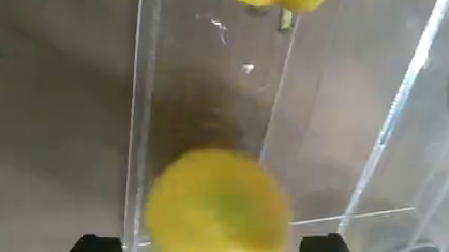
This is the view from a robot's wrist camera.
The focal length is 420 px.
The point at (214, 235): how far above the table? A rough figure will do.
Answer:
Relative to the table, the height of the point at (214, 235) is 64 millimetres.
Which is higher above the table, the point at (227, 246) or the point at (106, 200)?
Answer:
The one that's higher is the point at (227, 246).
